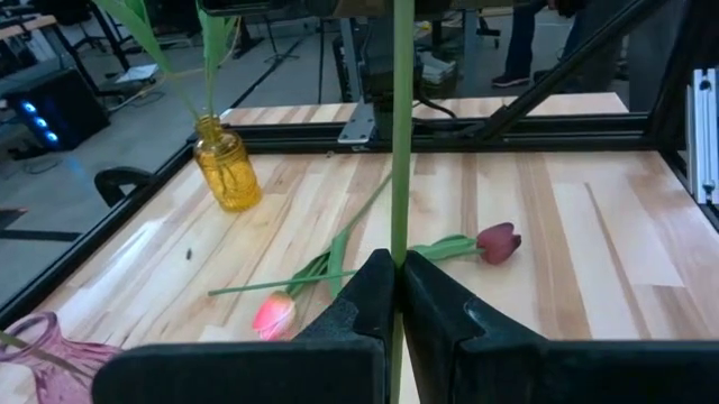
Relative to the gripper, the yellow vase seen at x=220, y=153 is on the left.
Relative to the jaws and in their own frame, the pink tulip seen at x=273, y=319 is 4 inches left, 6 inches down and 7 inches forward.
To bring the jaws onto the pink vase seen at x=61, y=385 vertically in the wrist view, the gripper should travel 6 inches down.
